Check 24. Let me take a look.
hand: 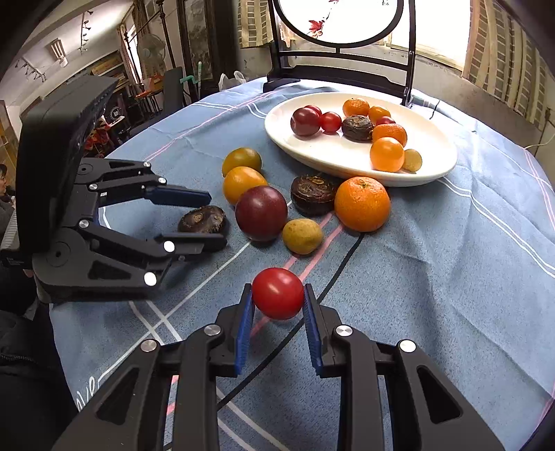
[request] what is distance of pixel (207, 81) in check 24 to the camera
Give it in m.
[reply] 1.312m.
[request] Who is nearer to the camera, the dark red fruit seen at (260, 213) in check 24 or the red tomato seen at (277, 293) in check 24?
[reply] The red tomato.
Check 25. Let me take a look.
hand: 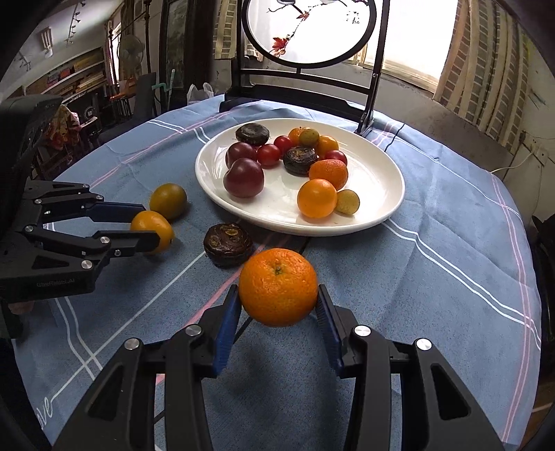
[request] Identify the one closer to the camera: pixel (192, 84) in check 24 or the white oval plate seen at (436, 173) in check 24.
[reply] The white oval plate seen at (436, 173) in check 24.
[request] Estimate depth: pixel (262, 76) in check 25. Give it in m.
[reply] 1.091m.
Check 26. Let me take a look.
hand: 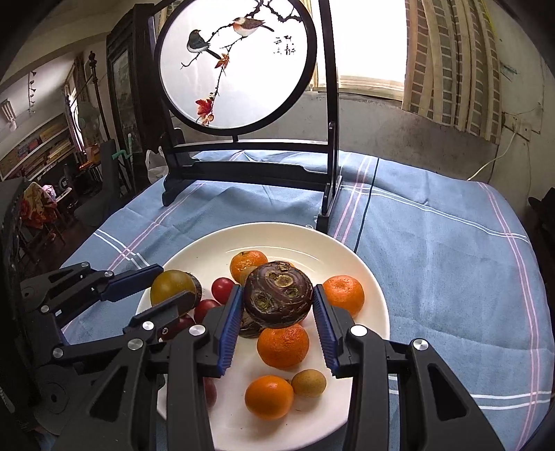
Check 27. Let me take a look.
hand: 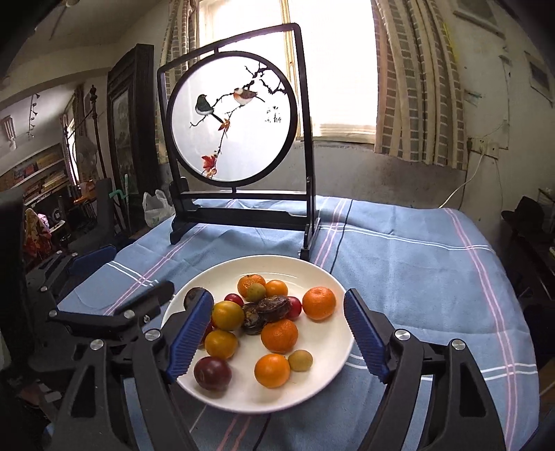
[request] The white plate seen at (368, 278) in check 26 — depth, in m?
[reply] 0.199m.
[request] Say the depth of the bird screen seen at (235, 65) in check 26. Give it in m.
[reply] 0.249m.
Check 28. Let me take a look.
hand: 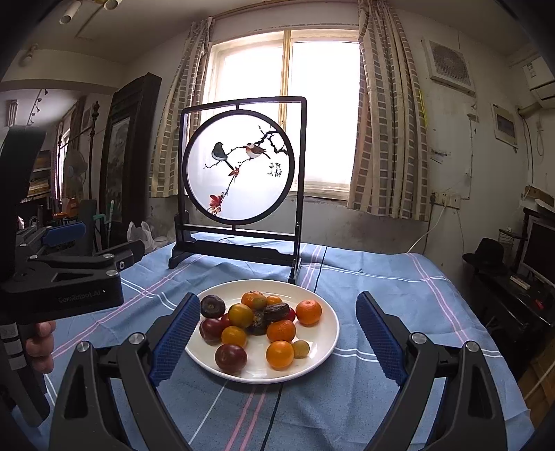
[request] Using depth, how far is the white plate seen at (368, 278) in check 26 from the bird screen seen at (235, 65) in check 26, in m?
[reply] 0.349m.
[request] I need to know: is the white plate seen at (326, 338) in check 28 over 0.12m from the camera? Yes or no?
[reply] Yes.
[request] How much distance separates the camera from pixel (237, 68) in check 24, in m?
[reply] 1.273m.
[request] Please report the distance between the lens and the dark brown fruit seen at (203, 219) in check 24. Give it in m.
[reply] 0.166m.
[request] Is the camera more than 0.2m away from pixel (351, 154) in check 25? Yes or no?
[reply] Yes.
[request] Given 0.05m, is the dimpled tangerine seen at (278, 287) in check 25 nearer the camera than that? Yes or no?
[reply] No.
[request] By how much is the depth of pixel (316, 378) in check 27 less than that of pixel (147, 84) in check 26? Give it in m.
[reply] 0.774m.
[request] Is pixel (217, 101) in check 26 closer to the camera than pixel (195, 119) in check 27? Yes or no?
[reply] Yes.
